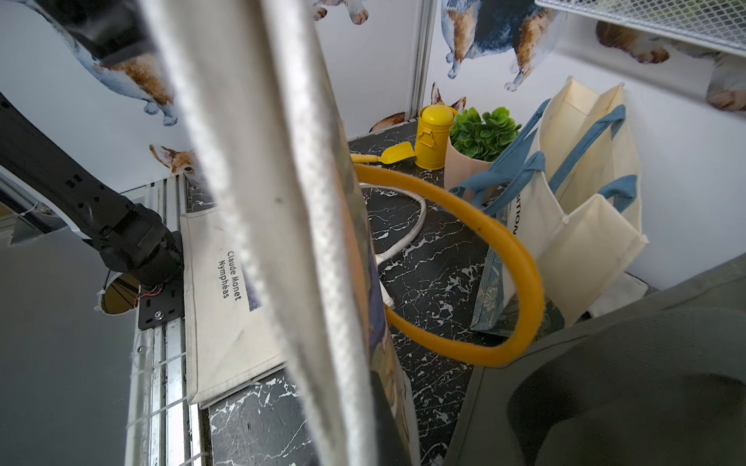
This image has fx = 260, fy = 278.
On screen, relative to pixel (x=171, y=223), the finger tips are lower.
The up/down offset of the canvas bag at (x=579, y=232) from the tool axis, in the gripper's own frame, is 2.5 centimetres down.
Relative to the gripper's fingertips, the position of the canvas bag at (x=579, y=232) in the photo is higher.
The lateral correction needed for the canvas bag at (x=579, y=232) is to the right.
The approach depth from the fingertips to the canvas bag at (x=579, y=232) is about 17.6 centimetres.
